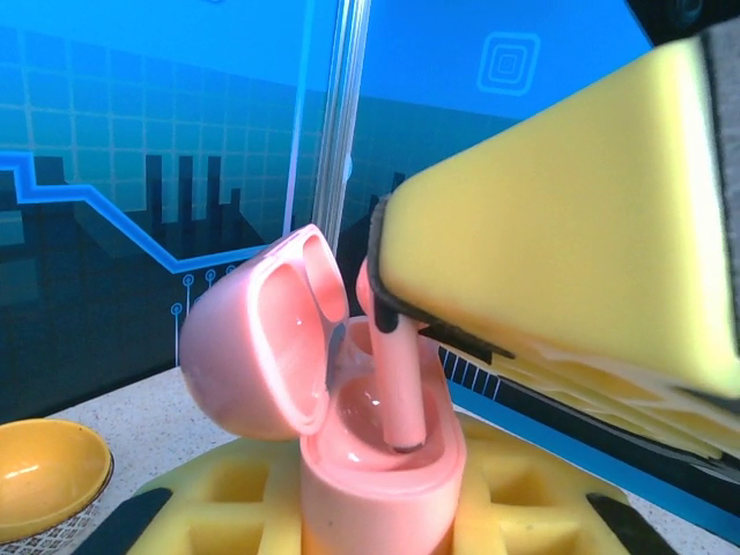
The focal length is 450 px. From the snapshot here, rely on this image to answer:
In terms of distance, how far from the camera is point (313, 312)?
0.249 feet

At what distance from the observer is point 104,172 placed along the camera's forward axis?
492mm

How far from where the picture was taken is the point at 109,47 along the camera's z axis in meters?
0.458

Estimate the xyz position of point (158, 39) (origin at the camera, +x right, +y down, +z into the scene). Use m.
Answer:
(-0.235, -0.264, 0.496)

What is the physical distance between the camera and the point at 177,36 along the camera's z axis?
51.1 centimetres

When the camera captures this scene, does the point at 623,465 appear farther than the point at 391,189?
No

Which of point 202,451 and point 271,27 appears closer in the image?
point 202,451

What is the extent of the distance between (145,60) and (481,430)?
558 mm

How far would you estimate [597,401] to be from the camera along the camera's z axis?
0.070 meters

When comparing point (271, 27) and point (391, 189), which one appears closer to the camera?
point (271, 27)

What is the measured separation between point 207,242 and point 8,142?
25.6cm

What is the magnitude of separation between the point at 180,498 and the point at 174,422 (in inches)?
21.11

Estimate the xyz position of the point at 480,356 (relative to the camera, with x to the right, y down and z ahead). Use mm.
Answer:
(18, 13, 74)

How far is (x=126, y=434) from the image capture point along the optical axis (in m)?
0.505

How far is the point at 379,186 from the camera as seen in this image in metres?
0.745

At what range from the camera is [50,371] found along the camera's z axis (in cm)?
50.8

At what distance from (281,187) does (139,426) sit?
0.393m
